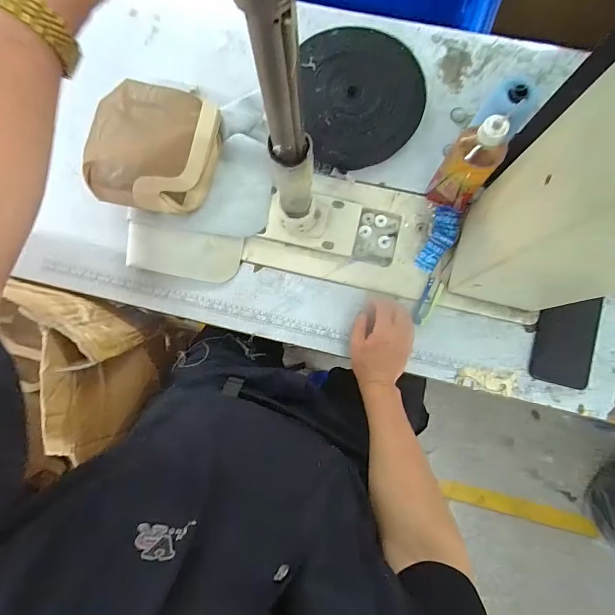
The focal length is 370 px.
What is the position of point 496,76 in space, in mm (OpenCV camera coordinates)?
(329, -401, 639)

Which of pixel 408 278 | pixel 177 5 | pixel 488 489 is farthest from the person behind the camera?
pixel 488 489

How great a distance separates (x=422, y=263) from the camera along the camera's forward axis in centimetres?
59.8

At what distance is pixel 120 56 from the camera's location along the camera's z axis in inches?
25.84

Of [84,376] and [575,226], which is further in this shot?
[84,376]

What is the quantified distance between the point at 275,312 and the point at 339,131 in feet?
1.048

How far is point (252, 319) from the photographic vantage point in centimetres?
61.2

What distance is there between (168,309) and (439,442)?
111.2 centimetres

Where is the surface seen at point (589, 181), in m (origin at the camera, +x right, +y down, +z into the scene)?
(0.223, -0.100, 0.290)

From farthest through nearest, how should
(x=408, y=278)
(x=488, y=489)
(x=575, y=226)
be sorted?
(x=488, y=489)
(x=408, y=278)
(x=575, y=226)

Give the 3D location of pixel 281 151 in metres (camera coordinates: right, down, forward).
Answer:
(-0.027, -0.164, 0.386)

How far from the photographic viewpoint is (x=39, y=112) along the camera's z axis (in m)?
0.270

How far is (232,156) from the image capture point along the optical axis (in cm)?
61.4

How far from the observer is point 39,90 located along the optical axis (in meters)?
0.265

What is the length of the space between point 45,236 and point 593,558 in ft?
5.588

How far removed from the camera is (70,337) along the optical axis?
48.4 centimetres

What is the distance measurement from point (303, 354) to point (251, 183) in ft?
2.736

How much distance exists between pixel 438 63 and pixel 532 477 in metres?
1.261

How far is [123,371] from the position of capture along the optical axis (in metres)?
0.607

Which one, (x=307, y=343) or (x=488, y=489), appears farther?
(x=488, y=489)

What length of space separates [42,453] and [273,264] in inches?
16.08

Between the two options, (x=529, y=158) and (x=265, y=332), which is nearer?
(x=529, y=158)

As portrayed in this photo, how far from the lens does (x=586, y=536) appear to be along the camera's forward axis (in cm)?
113.7
